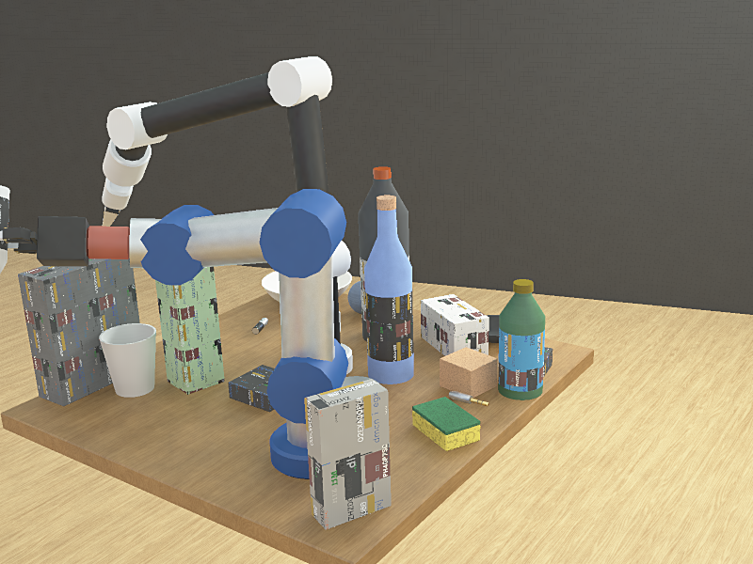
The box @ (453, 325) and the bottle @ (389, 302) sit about 0.5 feet from each other.
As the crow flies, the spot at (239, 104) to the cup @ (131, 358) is 1.4 feet.
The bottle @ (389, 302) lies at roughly 4.6 feet from the camera.
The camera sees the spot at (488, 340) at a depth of 5.0 feet.
